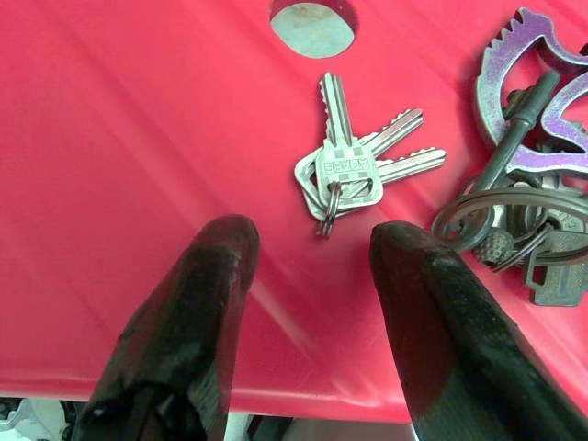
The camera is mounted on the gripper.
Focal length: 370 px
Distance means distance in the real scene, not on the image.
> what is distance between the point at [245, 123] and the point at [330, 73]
3.4cm
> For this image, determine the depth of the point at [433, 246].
8.0cm
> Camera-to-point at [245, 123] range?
12.4cm
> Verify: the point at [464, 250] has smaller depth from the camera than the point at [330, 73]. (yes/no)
Yes
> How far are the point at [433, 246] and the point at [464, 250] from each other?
3.2cm
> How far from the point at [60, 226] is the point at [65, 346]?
3.5cm
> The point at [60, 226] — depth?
11.0cm
